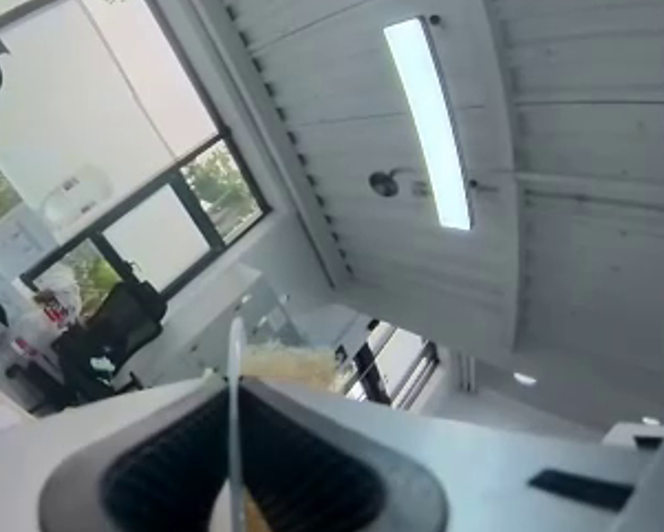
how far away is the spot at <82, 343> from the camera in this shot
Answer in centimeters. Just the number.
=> 162.4
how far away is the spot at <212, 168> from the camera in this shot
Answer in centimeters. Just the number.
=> 278.7
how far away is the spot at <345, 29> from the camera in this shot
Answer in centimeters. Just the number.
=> 181.4
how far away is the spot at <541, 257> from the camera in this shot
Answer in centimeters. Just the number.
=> 224.6
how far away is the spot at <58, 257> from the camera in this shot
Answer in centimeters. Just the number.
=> 192.8
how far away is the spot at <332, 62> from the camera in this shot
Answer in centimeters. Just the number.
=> 205.8
